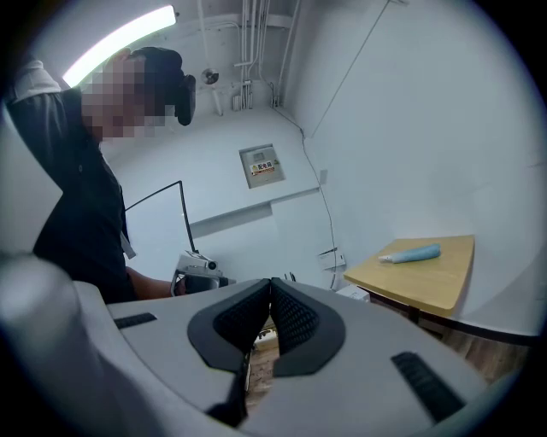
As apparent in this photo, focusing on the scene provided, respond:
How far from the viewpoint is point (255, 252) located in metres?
1.433

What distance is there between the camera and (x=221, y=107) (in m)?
1.559

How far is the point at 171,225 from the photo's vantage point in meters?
0.835

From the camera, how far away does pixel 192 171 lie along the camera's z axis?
4.673 feet

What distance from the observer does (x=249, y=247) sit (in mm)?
1432

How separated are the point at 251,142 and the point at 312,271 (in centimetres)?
183.0

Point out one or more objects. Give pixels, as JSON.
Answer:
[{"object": "umbrella", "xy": [412, 253]}, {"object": "table", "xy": [427, 282]}]

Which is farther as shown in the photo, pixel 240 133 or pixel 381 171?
pixel 240 133

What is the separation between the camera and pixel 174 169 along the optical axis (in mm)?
1402

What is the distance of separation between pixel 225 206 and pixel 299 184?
92.3 centimetres

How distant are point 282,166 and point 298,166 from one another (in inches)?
8.48

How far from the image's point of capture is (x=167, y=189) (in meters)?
0.874

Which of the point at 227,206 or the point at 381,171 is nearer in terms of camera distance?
the point at 381,171

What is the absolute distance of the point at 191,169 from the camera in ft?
4.684

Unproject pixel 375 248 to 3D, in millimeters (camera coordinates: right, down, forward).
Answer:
(986, 324, 1058)

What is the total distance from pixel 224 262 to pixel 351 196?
1572 millimetres

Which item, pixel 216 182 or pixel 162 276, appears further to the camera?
pixel 216 182

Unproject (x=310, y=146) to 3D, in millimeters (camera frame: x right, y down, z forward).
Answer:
(479, -942, 1586)
